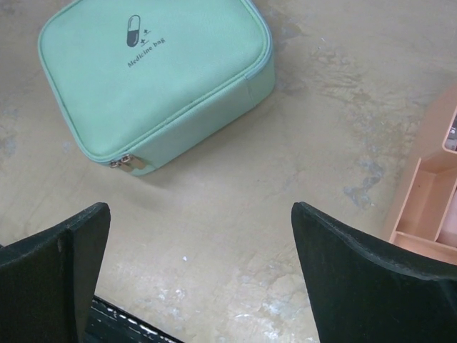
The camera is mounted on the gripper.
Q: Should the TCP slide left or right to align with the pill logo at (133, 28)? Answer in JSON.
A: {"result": "left"}
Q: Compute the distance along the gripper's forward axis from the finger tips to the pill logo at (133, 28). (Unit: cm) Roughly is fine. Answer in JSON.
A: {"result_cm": 28}
